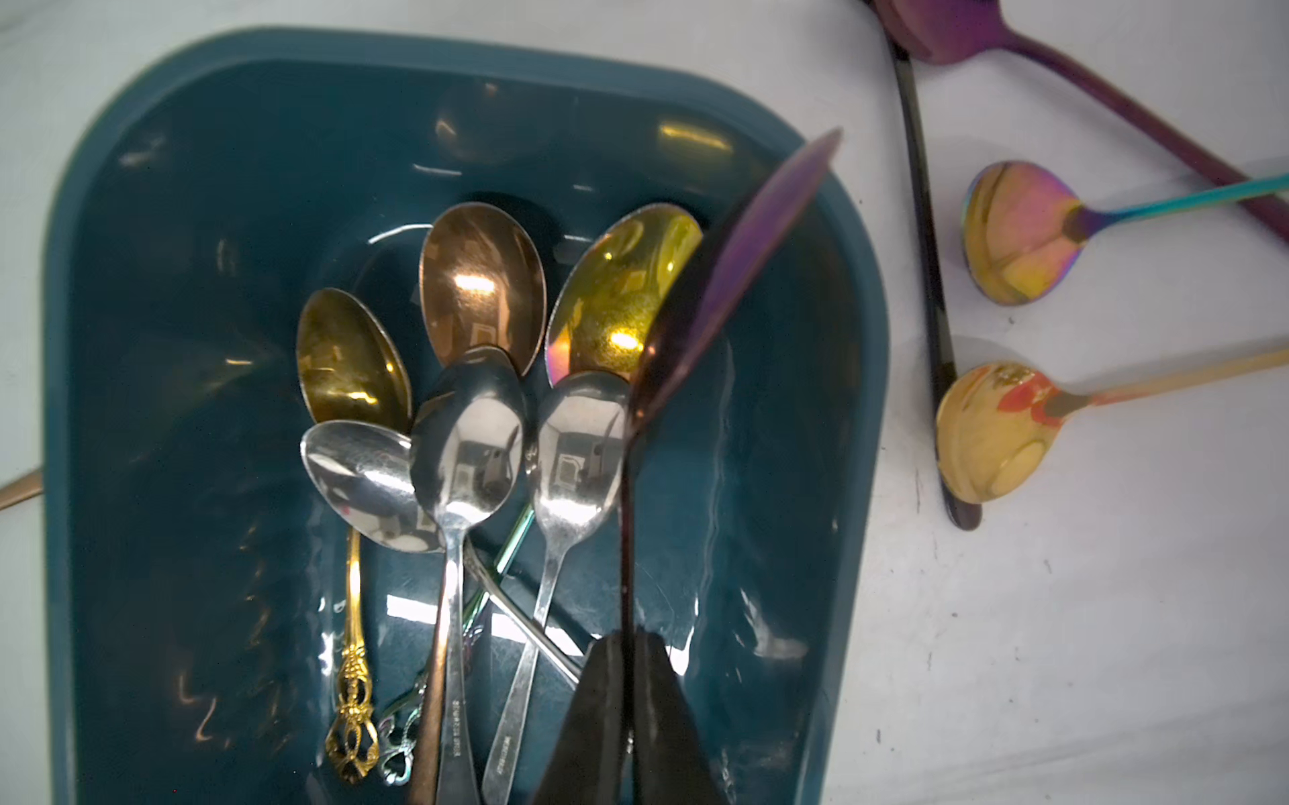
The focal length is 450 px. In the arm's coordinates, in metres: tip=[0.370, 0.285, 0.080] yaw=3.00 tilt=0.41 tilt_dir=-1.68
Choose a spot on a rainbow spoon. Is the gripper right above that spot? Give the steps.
Rainbow spoon: pixel (1031, 227)
Spot straight below the gripper: (631, 550)
Error right in the picture ≈ 0.111 m
Error up in the picture ≈ 0.095 m
Picture right, in the arm's axes = (cos(yaw), sin(yaw)) = (cos(3.00), sin(3.00)) = (-0.990, 0.141)
Picture up, in the arm's axes = (-sin(yaw), cos(yaw)) = (-0.141, -0.990)
Move = error right × picture right + error up × picture up = 0.111 × (-0.990, 0.141) + 0.095 × (-0.141, -0.990) = (-0.123, -0.078) m
Target = tip + move = (0.370, 0.285) + (-0.123, -0.078) = (0.247, 0.207) m
Distance to move = √((-0.123)² + (-0.078)²) = 0.146 m
Lined up (within 0.02 m)? 0.146 ≥ 0.02, so no
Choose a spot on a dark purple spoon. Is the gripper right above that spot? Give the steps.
Dark purple spoon: pixel (942, 31)
Spot straight below the gripper: (631, 550)
Error right in the picture ≈ 0.090 m
Error up in the picture ≈ 0.149 m
Picture right, in the arm's axes = (cos(yaw), sin(yaw)) = (cos(3.00), sin(3.00)) = (-0.990, 0.141)
Picture up, in the arm's axes = (-sin(yaw), cos(yaw)) = (-0.141, -0.990)
Move = error right × picture right + error up × picture up = 0.090 × (-0.990, 0.141) + 0.149 × (-0.141, -0.990) = (-0.110, -0.135) m
Target = tip + move = (0.370, 0.285) + (-0.110, -0.135) = (0.260, 0.150) m
Distance to move = √((-0.110)² + (-0.135)²) = 0.174 m
Lined up (within 0.02 m)? 0.174 ≥ 0.02, so no
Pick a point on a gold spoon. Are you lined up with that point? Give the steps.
Gold spoon: pixel (356, 384)
Spot straight below the gripper: (631, 550)
Error right in the picture ≈ -0.080 m
Error up in the picture ≈ 0.053 m
Picture right, in the arm's axes = (cos(yaw), sin(yaw)) = (cos(3.00), sin(3.00)) = (-0.990, 0.141)
Picture up, in the arm's axes = (-sin(yaw), cos(yaw)) = (-0.141, -0.990)
Move = error right × picture right + error up × picture up = -0.080 × (-0.990, 0.141) + 0.053 × (-0.141, -0.990) = (0.072, -0.064) m
Target = tip + move = (0.370, 0.285) + (0.072, -0.064) = (0.442, 0.221) m
Distance to move = √(0.072² + (-0.064)²) = 0.096 m
Lined up (within 0.02 m)? 0.096 ≥ 0.02, so no
